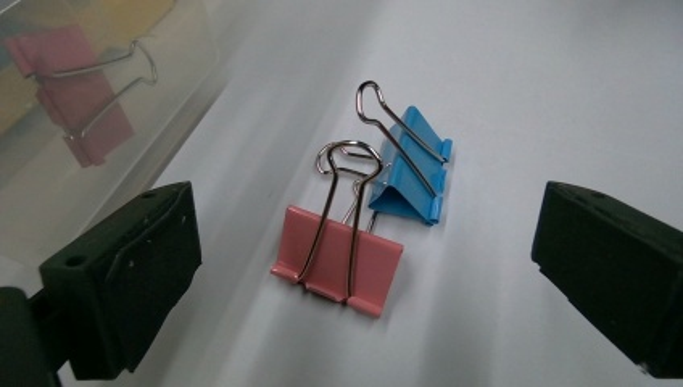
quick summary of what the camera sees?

A pink and a blue binder clip lie on a white surface between two dark gripper jaws, with another pink clip in a translucent plastic container at the upper left.

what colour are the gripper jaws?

Black or very dark

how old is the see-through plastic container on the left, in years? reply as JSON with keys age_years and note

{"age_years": null, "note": "can't tell the container's age from a photo"}

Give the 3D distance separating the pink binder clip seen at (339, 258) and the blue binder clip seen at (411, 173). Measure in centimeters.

4.3 cm

